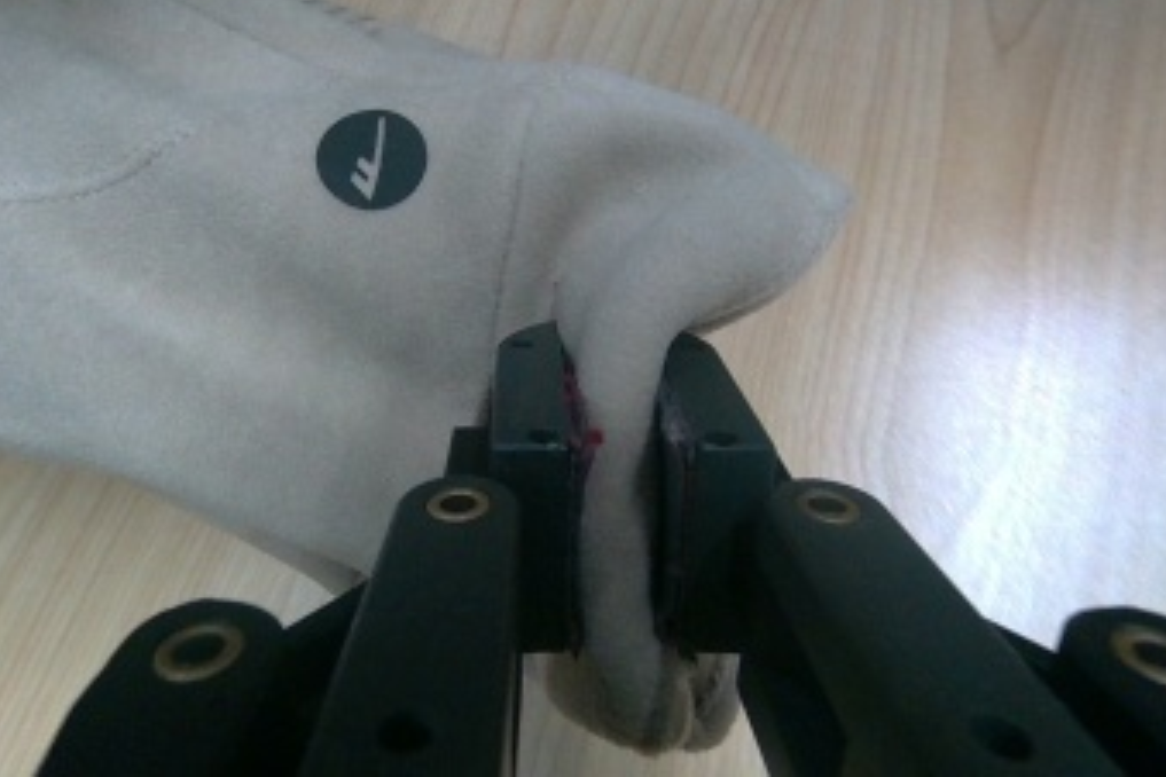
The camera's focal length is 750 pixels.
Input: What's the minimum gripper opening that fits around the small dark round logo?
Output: 1.8 centimeters.
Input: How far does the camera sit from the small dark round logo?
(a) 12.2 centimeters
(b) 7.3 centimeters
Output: a
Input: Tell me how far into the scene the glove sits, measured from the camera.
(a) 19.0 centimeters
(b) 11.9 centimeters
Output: b
